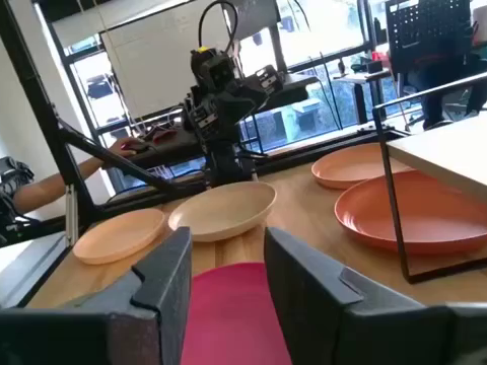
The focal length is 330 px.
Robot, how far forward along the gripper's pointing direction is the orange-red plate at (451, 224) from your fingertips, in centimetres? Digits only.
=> 25.4
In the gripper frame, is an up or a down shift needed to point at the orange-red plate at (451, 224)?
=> down
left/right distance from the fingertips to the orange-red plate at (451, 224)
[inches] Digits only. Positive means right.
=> 11.4
